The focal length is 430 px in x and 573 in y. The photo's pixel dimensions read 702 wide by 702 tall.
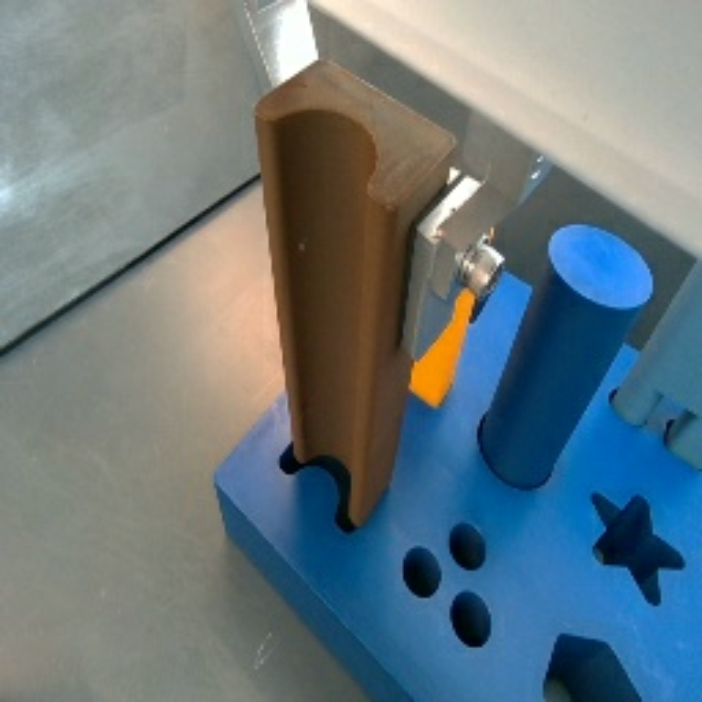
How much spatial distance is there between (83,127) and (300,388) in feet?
1.042

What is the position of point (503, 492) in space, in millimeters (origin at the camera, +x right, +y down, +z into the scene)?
(86, 57, 230)

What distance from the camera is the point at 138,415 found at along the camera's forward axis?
11.91 inches

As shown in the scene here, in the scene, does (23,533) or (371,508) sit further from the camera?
(23,533)

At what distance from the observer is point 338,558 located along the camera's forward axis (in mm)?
207

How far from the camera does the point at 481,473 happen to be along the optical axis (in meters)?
0.235

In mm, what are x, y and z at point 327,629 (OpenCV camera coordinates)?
(-8, 104, 212)

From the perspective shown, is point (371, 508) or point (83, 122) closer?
point (371, 508)

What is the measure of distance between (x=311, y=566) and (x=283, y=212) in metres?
0.130

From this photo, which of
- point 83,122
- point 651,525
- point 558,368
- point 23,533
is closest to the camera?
point 558,368

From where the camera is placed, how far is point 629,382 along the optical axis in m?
0.252

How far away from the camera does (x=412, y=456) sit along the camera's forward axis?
23.8 cm

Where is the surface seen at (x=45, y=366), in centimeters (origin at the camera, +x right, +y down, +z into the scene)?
(-22.5, 0.9, 32.1)

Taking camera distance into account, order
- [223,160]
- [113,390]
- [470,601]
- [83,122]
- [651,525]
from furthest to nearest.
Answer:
[223,160] → [83,122] → [113,390] → [651,525] → [470,601]

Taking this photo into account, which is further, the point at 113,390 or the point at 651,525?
the point at 113,390

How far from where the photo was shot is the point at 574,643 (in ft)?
0.645

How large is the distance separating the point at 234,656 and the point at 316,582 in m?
0.067

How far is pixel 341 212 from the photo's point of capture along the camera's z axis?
0.428ft

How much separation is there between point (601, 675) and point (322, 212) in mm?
206

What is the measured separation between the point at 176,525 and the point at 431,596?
6.19 inches

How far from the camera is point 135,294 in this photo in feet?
1.197

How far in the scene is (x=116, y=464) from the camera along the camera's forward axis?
28.2cm

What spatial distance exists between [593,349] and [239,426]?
0.221m
